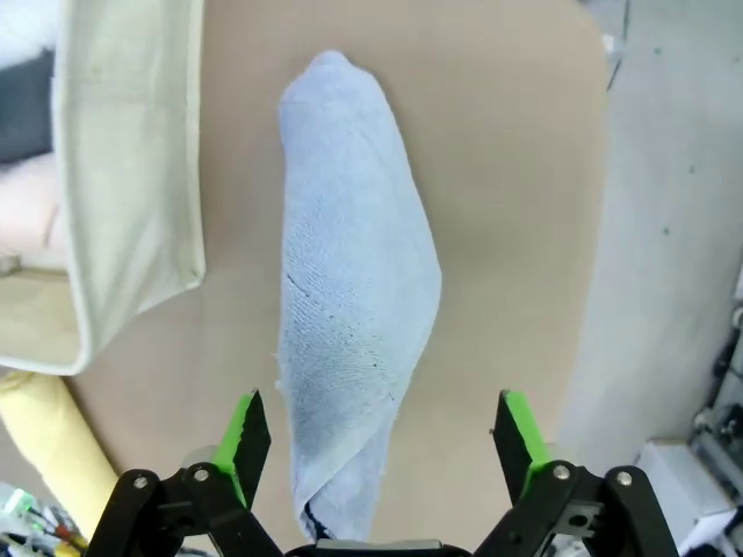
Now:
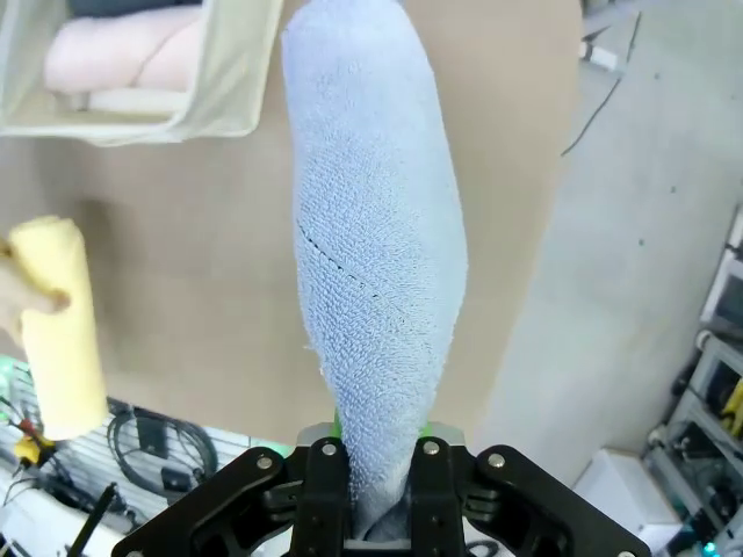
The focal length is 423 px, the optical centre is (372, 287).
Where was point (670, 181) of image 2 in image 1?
[688, 160]
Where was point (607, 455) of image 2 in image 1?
[654, 447]
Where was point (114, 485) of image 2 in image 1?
out of view
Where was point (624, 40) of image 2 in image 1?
[617, 18]
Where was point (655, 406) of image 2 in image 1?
[698, 390]
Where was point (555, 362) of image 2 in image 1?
[592, 367]
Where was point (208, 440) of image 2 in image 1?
hidden
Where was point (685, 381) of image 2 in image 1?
[726, 362]
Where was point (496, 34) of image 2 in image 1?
[498, 96]
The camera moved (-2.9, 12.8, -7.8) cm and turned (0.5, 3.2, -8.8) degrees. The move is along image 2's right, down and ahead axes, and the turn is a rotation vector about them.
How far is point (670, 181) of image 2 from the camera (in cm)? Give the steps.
In image 1: (688, 160)
Lens distortion: too large to triangulate
Depth ≈ 123.2 cm
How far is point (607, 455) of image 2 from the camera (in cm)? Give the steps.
In image 1: (654, 447)
Lens distortion: too large to triangulate
Depth ≈ 155.9 cm
